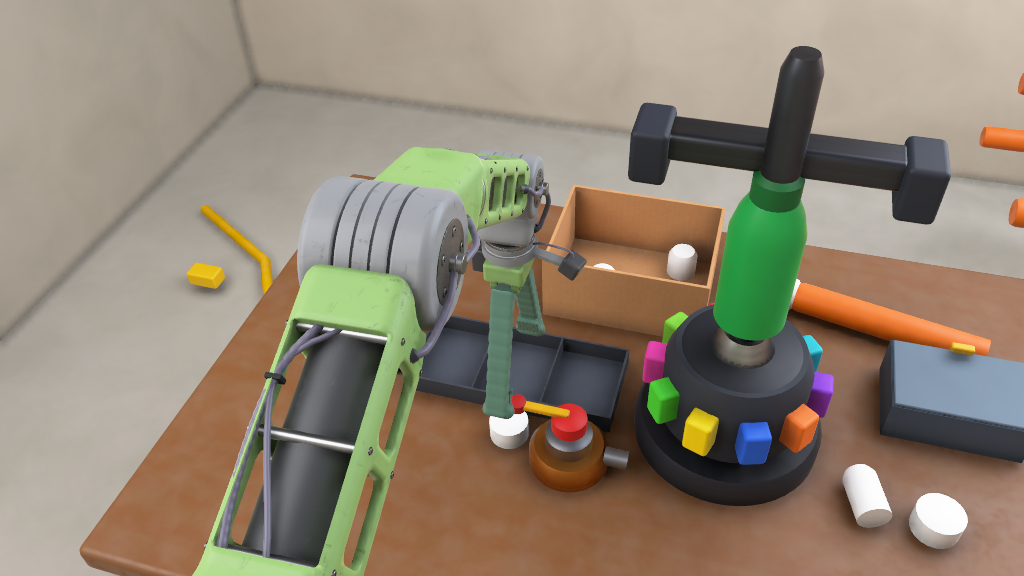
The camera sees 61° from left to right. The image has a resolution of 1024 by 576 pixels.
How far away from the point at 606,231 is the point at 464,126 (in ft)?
6.213

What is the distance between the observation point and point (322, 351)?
0.590m

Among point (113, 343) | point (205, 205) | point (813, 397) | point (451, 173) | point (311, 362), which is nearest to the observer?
point (311, 362)

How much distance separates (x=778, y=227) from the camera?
3.375 feet

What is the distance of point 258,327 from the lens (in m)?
1.549

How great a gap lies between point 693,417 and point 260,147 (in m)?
2.613

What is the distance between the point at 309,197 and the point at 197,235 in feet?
1.335

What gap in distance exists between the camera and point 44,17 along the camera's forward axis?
2.592 meters

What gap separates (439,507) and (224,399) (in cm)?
42.5

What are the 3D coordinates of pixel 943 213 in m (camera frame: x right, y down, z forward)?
(1.465, -0.253, 2.945)

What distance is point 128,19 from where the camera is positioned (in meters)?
2.933

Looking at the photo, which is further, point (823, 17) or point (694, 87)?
point (694, 87)

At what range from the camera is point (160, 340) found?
2625 millimetres

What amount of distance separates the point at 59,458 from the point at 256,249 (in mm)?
891

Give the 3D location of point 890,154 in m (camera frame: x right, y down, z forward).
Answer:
(0.429, -0.151, 0.982)

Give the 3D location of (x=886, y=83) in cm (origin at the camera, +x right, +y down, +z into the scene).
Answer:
(126.8, -69.3, 293.7)

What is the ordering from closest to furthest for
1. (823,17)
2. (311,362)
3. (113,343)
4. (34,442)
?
(311,362) → (34,442) → (113,343) → (823,17)

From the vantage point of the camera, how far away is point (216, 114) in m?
3.508

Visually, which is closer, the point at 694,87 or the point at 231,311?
the point at 231,311

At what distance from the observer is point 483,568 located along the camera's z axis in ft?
3.913

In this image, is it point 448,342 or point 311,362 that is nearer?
point 311,362

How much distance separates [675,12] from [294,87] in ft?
5.421

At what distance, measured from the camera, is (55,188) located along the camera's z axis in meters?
2.751
